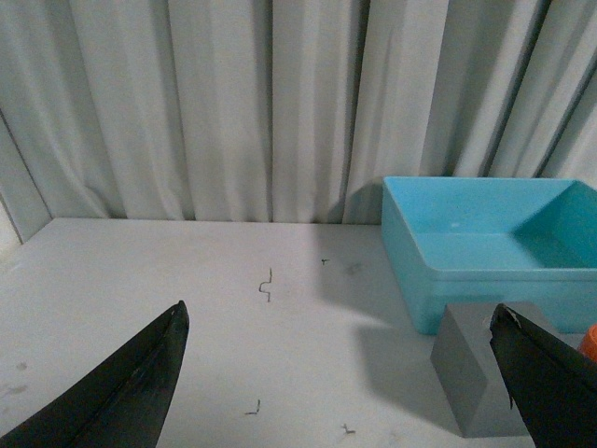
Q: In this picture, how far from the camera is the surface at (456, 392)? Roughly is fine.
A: roughly 34 cm
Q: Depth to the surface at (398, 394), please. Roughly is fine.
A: roughly 37 cm
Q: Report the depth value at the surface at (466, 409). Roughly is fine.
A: roughly 32 cm
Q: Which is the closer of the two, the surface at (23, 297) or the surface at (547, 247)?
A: the surface at (23, 297)
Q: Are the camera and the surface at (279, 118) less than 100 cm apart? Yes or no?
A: yes
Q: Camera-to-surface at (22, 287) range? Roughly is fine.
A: roughly 50 cm
